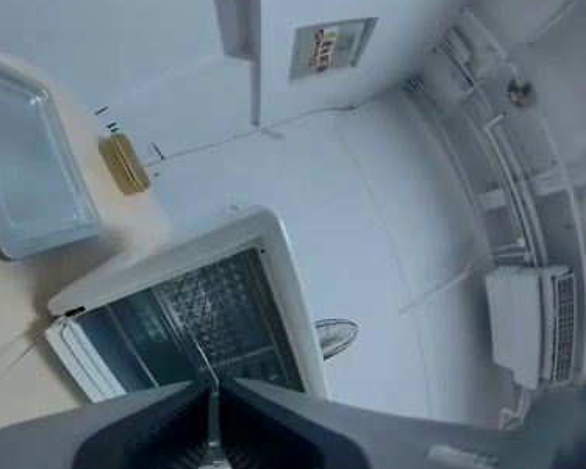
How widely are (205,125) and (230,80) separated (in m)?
0.41

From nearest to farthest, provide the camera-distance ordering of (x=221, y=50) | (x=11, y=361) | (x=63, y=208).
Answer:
1. (x=11, y=361)
2. (x=63, y=208)
3. (x=221, y=50)

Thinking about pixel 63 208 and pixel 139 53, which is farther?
pixel 139 53

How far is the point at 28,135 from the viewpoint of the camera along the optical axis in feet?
0.67

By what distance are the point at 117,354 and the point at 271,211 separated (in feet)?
0.85

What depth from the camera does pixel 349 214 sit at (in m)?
1.98

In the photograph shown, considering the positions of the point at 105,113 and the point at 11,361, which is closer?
the point at 11,361

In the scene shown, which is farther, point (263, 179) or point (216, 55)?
point (263, 179)

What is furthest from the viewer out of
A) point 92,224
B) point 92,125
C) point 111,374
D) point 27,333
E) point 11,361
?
point 92,125

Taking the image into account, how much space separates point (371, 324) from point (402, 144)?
159.1cm

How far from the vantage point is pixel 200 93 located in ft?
4.33

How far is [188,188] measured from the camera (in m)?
1.70

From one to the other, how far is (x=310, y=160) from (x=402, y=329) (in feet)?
5.22

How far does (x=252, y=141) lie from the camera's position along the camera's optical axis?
187.4 centimetres

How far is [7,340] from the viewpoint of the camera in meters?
0.10

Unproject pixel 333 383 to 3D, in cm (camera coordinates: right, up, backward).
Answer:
(39.5, -119.6, -177.5)

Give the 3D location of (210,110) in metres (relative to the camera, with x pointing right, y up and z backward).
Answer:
(-0.522, 0.880, -1.495)

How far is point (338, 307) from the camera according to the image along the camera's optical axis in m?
1.86

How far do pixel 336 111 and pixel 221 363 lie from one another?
2.21 m

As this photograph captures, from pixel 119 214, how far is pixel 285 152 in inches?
64.91

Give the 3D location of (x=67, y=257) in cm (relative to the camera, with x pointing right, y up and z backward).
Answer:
(-30.2, -2.4, -22.6)

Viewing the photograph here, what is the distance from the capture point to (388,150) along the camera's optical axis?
2142mm

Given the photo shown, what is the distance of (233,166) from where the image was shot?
181.1cm
